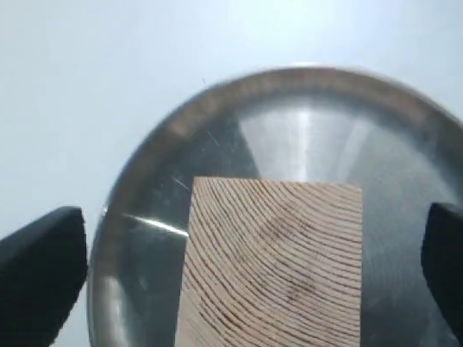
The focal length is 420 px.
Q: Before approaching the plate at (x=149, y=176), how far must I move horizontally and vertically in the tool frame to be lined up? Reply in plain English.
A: In the gripper's frame, pointing the fingers straight at the plate at (x=149, y=176) calls for a shift of 2.7 in left and 2.0 in down.
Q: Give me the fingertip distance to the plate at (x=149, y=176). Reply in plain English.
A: The plate at (x=149, y=176) sits 7.1 in from the gripper's fingertips.
